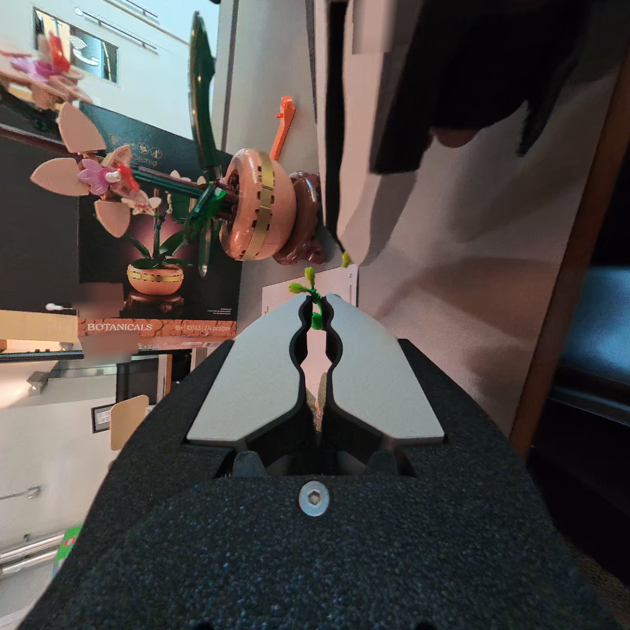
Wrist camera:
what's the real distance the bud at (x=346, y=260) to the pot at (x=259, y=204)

86 mm

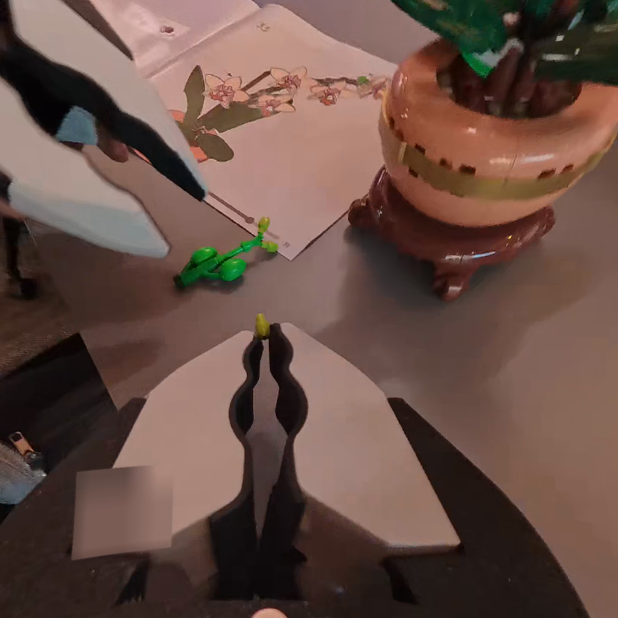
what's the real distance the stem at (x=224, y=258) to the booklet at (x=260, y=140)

103 mm

